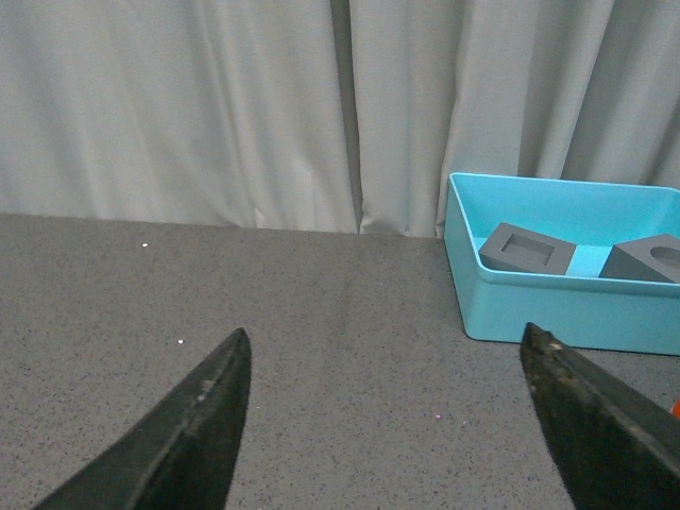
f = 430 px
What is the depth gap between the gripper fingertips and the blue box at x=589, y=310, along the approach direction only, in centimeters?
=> 26.8
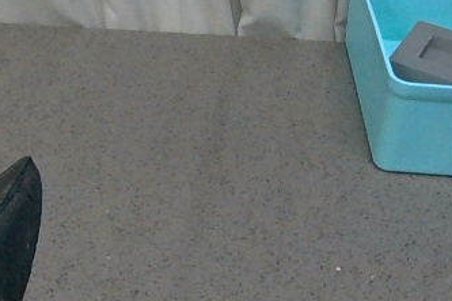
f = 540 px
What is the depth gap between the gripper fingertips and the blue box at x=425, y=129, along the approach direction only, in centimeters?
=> 27.5
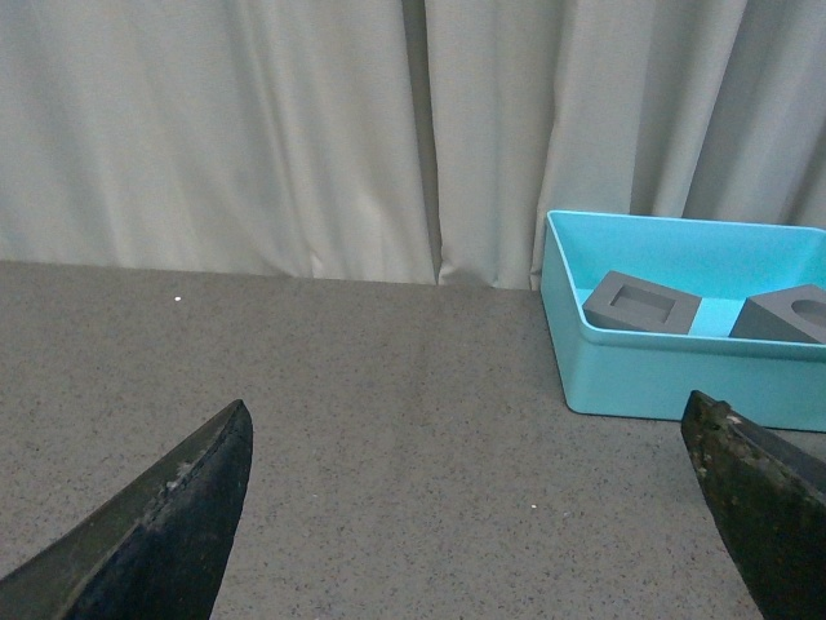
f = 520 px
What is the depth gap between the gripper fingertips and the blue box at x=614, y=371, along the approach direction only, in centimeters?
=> 27.4
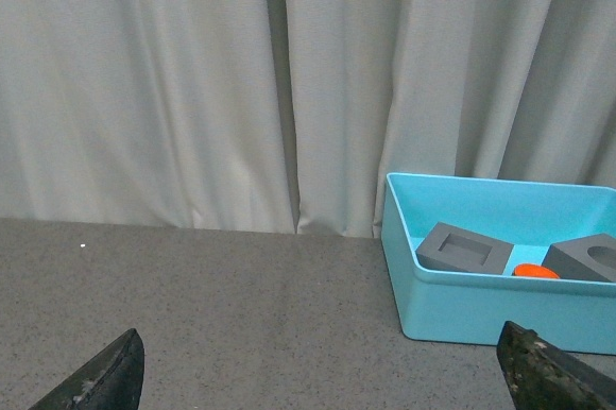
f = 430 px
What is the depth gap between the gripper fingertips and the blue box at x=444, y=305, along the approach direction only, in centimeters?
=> 27.5
